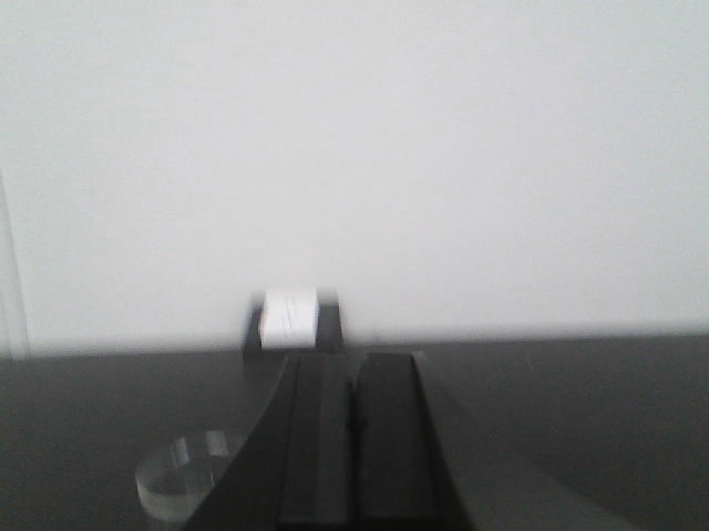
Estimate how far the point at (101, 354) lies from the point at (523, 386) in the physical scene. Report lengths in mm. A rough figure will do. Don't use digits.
six hundred sixty-four millimetres
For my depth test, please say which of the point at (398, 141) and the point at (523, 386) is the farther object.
the point at (398, 141)
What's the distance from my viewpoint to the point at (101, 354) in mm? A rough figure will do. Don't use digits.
nine hundred four millimetres
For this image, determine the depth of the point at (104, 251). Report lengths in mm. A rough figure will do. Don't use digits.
nine hundred thirty-four millimetres
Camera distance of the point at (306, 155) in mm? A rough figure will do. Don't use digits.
eight hundred seventy-five millimetres
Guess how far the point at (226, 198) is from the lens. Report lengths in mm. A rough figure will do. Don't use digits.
eight hundred ninety-nine millimetres
